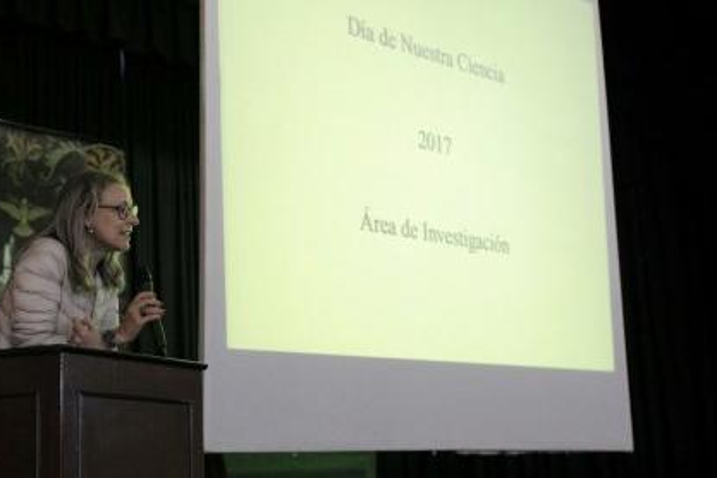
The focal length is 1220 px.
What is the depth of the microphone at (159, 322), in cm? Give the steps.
Edge pixels: (144, 265), (165, 357)
Actual span parallel to the image plane ≈ 18.3 cm
Span in the image = √((165 − 144)² + (357 − 265)²) = 94 px
Depth = focal length × actual span / span in the image = 1220 × 18.3 / 94 = 237.5 cm
